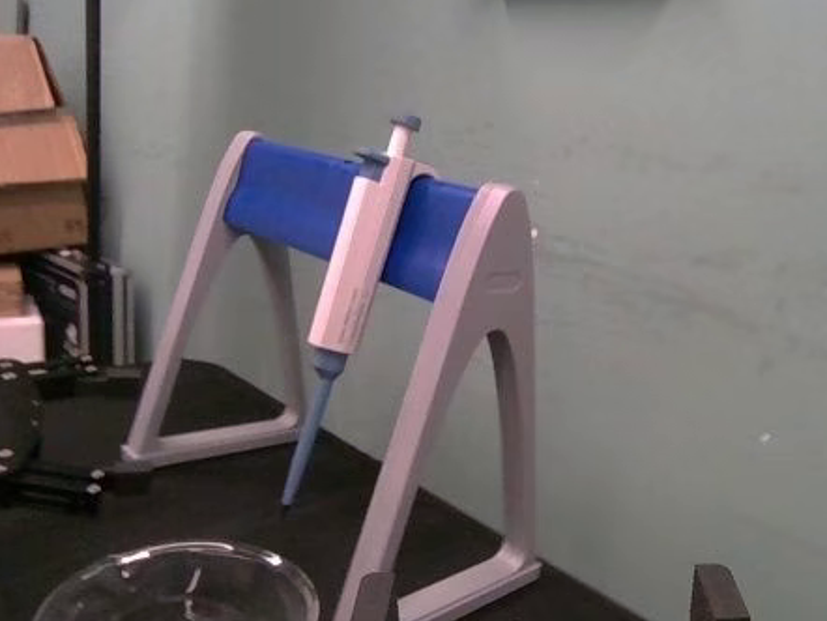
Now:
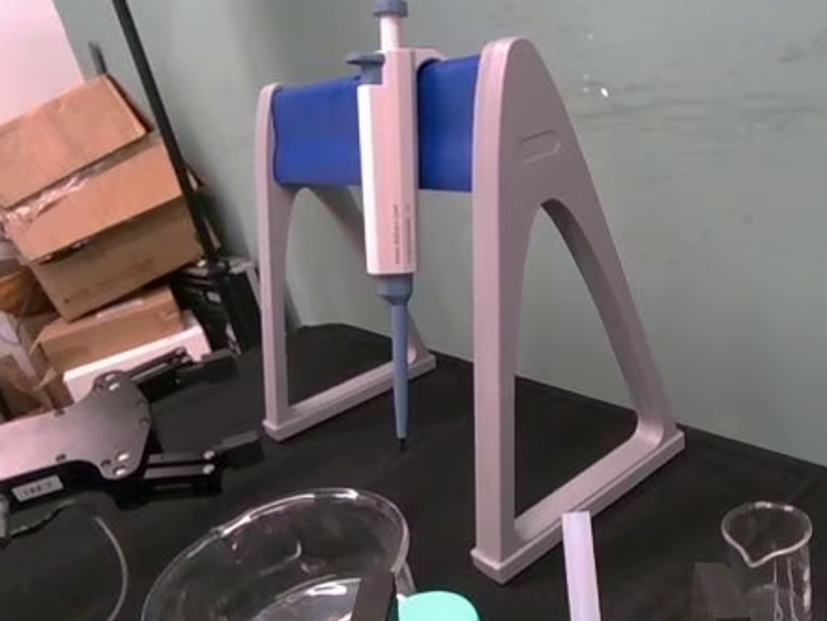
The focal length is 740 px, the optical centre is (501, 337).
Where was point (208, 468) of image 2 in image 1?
[93, 488]
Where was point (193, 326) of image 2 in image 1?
[32, 314]
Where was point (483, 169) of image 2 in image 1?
[451, 288]
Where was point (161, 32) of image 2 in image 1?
[109, 19]
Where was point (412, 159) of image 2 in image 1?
[383, 255]
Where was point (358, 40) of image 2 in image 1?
[316, 104]
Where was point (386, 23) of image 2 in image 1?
[398, 132]
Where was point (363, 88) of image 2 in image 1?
[361, 180]
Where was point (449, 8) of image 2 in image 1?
[415, 110]
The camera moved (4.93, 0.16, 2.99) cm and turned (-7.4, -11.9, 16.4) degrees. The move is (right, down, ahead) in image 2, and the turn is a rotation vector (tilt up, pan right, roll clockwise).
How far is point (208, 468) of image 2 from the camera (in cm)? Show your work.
Match in image 1: (93, 488)
Lens distortion: small
With the camera's turn undone = (93, 488) rotated by (7.4, 11.9, -16.4) degrees = (319, 460)
Shift in x = 319 - 208 = 111 px
Pixels from centre = 319 - 501 = -182 px
Depth = (focal length · move right - pixels from centre · move ahead) / shift = (740 · 4.93 - (-182) · 2.99) / 111 = (3648.2 - (-544.18)) / 111 = 4192.38 / 111 = 37.8 cm
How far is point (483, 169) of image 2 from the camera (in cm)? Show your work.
Match in image 1: (451, 288)
Lens distortion: small
With the camera's turn undone = (451, 288) rotated by (7.4, 11.9, -16.4) degrees = (578, 185)
Shift in x = 578 - 483 = 95 px
Pixels from centre = 578 - 501 = 77 px
Depth = (focal length · move right - pixels from centre · move ahead) / shift = (740 · 4.93 - 77 · 2.99) / 95 = (3648.2 - 230.23) / 95 = 3417.97 / 95 = 36.0 cm
